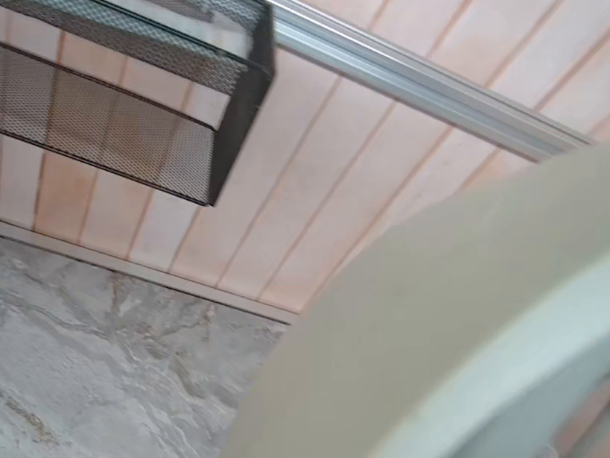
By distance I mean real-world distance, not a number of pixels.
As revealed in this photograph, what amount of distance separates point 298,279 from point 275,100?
11.02 inches

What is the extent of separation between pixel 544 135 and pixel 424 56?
0.143 m

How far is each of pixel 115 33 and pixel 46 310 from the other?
354mm

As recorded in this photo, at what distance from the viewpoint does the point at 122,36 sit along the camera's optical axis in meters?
0.366

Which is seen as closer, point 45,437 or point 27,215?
point 45,437

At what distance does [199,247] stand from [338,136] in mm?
240

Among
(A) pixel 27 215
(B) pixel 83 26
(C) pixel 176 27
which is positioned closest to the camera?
(B) pixel 83 26

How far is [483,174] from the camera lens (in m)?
0.668

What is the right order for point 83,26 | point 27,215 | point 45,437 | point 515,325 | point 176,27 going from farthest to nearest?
point 27,215, point 45,437, point 176,27, point 83,26, point 515,325

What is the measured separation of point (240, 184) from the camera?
63.9 cm

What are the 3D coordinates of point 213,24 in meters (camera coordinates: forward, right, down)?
(0.403, -0.076, -0.148)

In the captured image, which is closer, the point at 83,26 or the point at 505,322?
the point at 505,322

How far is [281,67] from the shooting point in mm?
545

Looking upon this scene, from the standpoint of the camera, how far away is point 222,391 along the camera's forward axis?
2.064ft

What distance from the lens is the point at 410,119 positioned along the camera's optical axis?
0.606 metres

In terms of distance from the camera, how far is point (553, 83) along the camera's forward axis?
59.5cm

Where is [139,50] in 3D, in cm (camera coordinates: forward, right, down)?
(37.5, -12.7, -12.5)

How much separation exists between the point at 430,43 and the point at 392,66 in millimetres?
66

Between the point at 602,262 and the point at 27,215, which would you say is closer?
the point at 602,262

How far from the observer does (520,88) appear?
0.594 meters

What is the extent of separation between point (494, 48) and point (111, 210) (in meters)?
0.466

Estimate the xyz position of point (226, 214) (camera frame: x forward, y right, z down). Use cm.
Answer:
(66.8, -11.0, -1.6)

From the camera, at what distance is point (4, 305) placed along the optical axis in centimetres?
54.1
